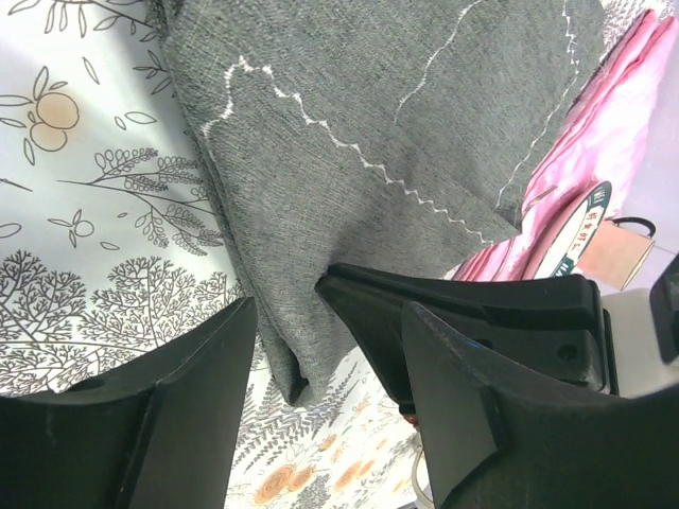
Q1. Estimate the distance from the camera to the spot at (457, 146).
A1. roughly 255mm

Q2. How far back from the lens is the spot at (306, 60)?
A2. roughly 146mm

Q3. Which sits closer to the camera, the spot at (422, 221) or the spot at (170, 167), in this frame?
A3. the spot at (170, 167)

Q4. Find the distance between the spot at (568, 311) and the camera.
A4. roughly 180mm

